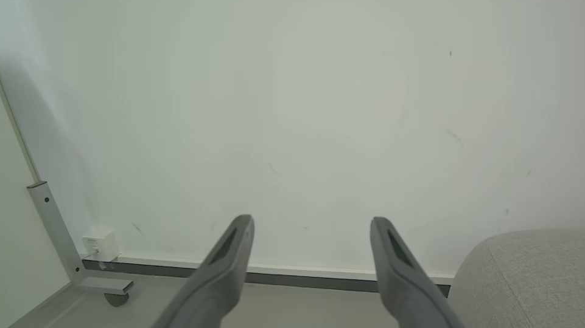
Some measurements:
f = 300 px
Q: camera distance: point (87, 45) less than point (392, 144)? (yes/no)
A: No.
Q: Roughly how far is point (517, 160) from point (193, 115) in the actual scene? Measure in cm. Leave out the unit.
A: 74.4
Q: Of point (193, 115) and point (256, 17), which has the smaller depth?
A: point (256, 17)
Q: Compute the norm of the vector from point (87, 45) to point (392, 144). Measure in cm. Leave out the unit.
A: 77.9
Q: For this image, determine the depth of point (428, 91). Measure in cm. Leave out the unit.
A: 60.8
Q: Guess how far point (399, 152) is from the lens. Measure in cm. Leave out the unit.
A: 65.6
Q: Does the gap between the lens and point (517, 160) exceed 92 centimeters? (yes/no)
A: No.
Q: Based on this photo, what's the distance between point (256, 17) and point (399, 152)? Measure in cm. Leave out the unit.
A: 41.5
